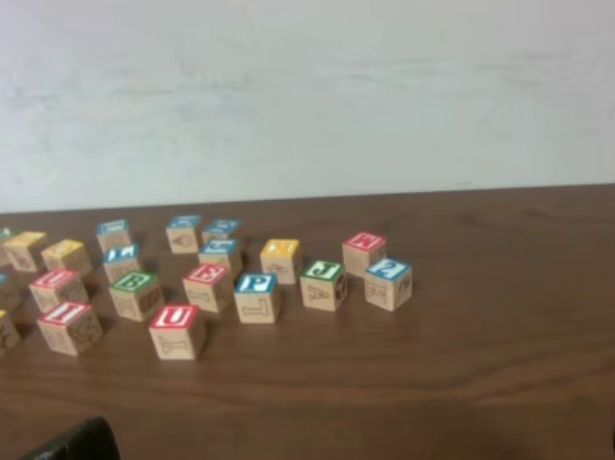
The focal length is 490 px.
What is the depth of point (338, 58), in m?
0.541
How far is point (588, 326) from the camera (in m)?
0.377
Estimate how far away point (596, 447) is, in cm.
28.4
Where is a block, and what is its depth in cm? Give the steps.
Pixel: (179, 332)
Opposite edges: (150, 332), (205, 332)
Size in the image = 205 - 150 = 55 px
Real size ≈ 3.9 cm
Distance = focal length · real size / size in the image = 490 · 3.9 / 55 = 34.7 cm
